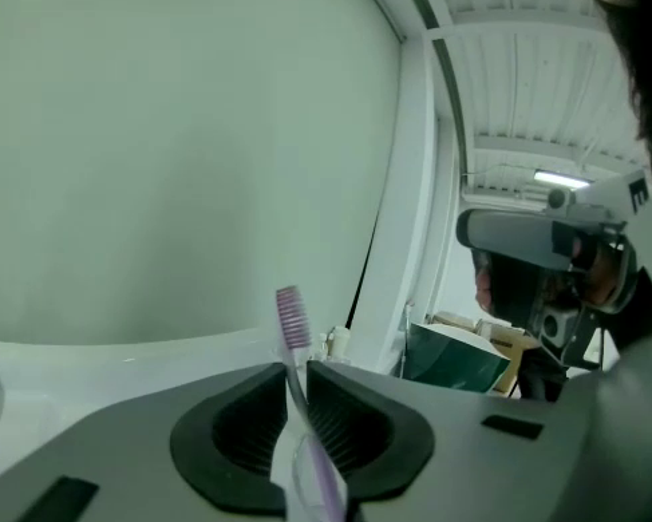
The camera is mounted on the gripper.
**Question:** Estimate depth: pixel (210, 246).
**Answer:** 374mm

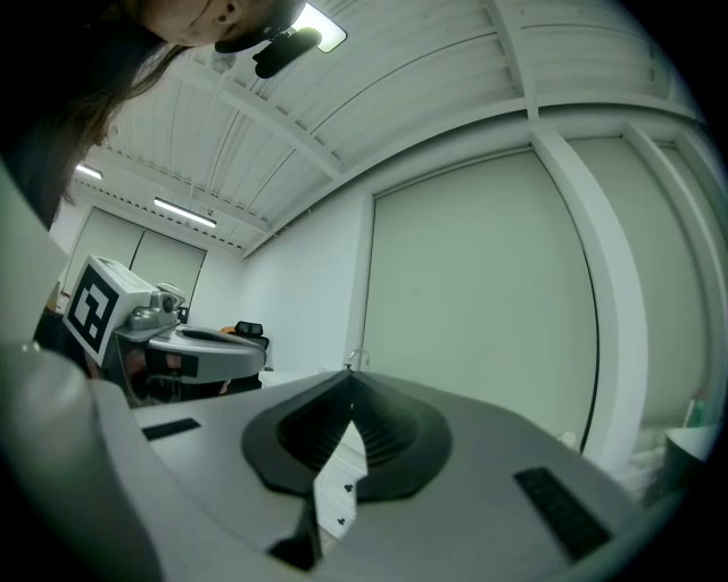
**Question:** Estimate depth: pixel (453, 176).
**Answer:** 1181mm

